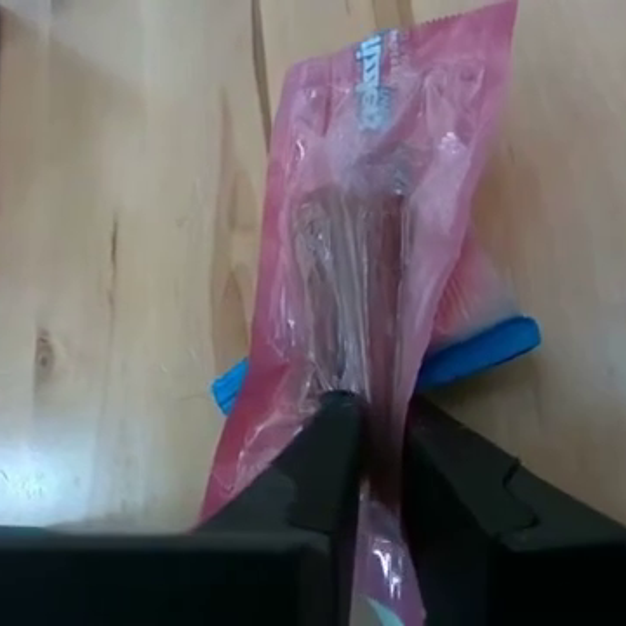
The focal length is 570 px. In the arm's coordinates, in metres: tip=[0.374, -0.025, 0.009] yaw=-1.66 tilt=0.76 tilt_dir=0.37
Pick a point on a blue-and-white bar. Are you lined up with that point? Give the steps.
Blue-and-white bar: pixel (477, 353)
Where the gripper would land if lowered straight down: (400, 425)
Offset right in the image: about 0.020 m
Offset up in the image: about 0.010 m
Image right, in the arm's axes = (cos(yaw), sin(yaw)) = (cos(-1.66), sin(-1.66)) = (-0.089, -0.996)
Image up, in the arm's axes = (-sin(yaw), cos(yaw)) = (0.996, -0.089)
Move = offset right * image right + offset up * image up = 0.020 * (-0.089, -0.996) + 0.010 * (0.996, -0.089) = (0.008, -0.021) m
New position = tip + move = (0.374, -0.025) + (0.008, -0.021) = (0.382, -0.046) m
Length of the move = sqrt(0.008^2 + (-0.021)^2) = 0.022 m
Lined up (within 0.02 m)? 0.022 >= 0.02, so no
